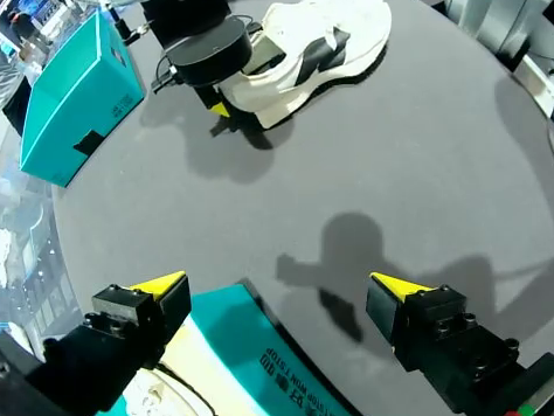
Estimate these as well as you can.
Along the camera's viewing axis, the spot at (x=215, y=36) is 156 mm out.
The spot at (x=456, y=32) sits 301 mm from the camera.
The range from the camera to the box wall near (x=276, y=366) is 212 mm.
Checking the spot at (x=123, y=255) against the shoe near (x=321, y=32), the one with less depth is the shoe near (x=321, y=32).
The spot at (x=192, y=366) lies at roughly 288 mm from the camera.
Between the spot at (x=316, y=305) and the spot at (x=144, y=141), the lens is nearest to the spot at (x=316, y=305).
